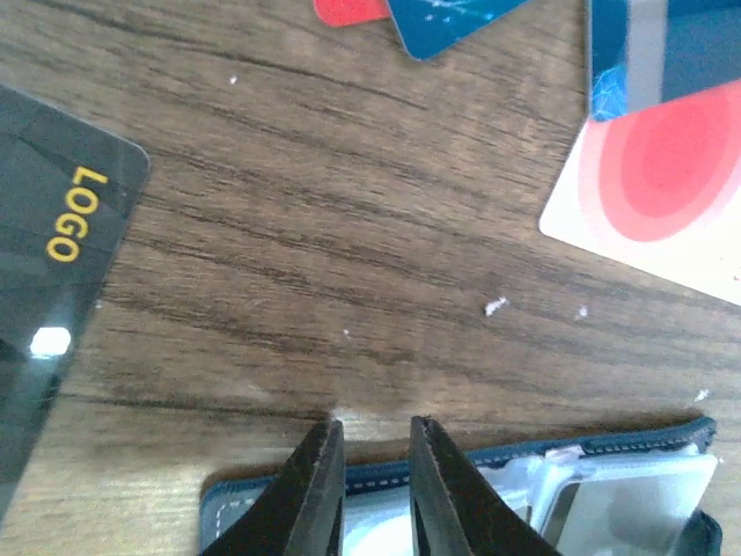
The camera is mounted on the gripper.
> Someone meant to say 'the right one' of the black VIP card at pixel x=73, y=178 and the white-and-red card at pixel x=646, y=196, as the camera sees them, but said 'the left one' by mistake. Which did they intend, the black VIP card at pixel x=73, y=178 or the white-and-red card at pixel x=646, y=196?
The white-and-red card.
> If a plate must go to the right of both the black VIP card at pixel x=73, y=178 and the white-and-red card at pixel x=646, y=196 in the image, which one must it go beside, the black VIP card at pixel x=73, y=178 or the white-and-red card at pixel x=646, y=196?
The white-and-red card.
